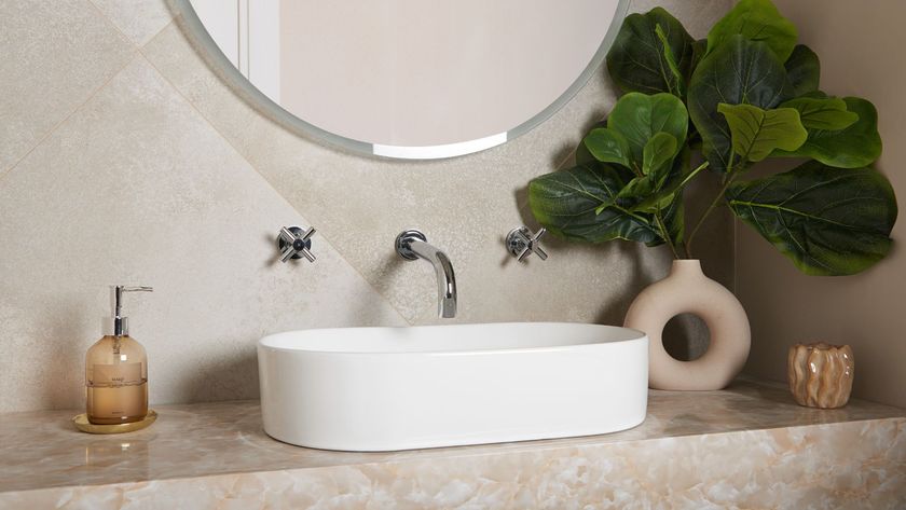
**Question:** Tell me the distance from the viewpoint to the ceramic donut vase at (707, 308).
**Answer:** 1.91 metres

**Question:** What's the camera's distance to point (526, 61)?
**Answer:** 1.98 metres

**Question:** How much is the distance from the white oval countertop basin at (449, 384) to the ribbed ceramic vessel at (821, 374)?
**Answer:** 0.57 metres

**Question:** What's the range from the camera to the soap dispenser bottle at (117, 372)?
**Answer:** 1.63 metres

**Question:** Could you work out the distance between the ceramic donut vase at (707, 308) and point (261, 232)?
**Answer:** 0.70 metres

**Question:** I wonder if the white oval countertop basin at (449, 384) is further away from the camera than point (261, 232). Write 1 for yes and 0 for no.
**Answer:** 0

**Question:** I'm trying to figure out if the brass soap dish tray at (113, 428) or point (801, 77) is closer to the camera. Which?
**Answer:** The brass soap dish tray at (113, 428)

